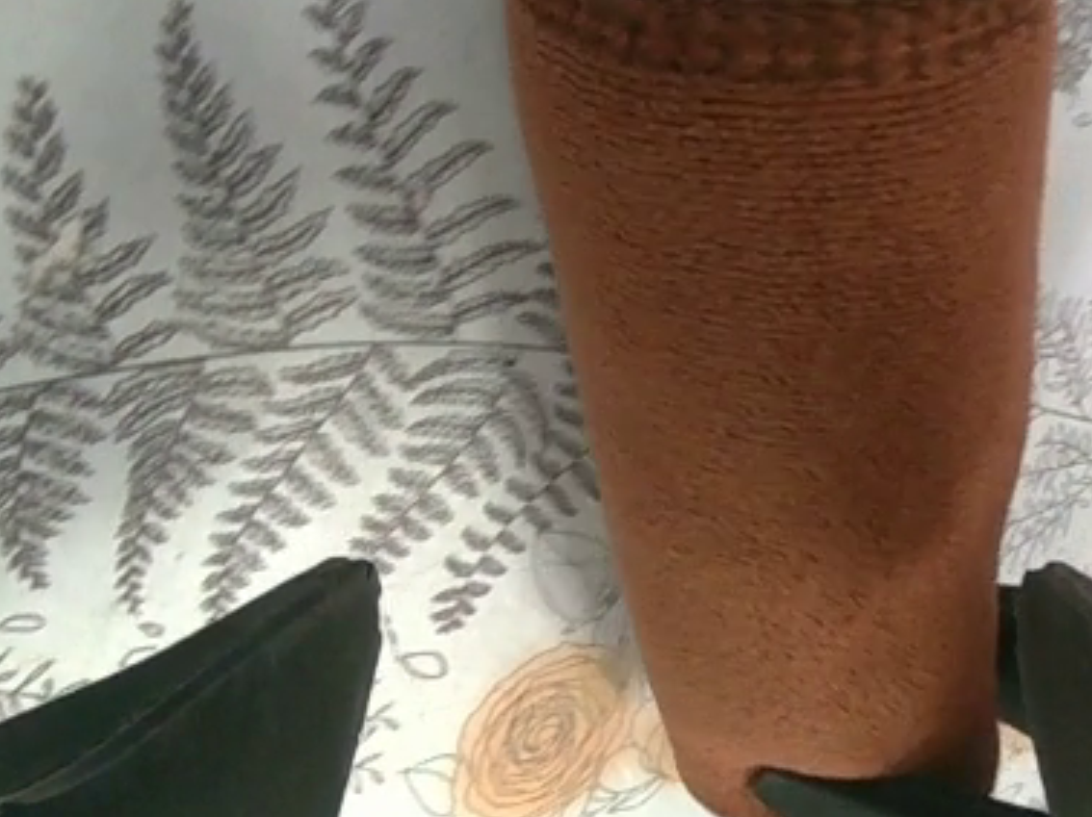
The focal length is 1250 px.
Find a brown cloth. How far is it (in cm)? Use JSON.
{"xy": [784, 15], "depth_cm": 12.7}
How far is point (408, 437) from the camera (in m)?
0.180
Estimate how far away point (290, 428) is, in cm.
16.7
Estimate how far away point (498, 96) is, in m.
0.167
